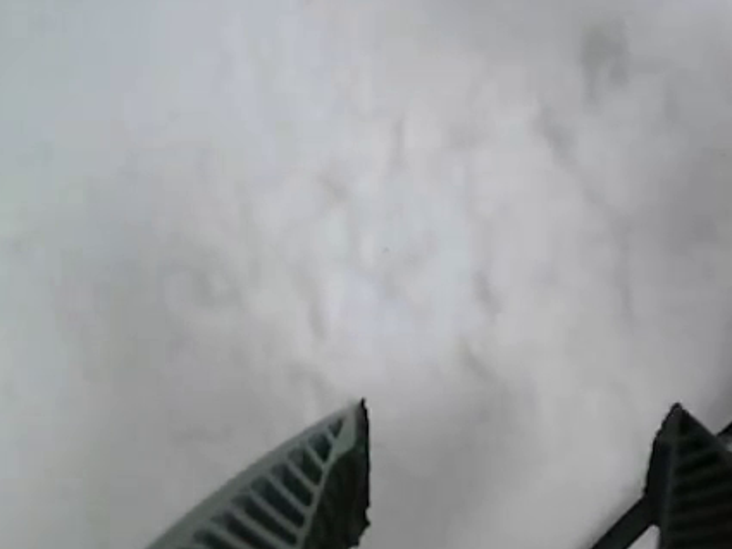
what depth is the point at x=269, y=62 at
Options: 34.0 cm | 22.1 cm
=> 22.1 cm
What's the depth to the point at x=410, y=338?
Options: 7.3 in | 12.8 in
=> 7.3 in
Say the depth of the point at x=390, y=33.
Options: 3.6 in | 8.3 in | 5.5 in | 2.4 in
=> 8.3 in
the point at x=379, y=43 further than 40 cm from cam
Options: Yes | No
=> No
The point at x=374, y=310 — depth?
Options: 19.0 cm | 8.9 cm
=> 19.0 cm
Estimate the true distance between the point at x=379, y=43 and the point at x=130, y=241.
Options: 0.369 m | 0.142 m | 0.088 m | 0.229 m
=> 0.088 m
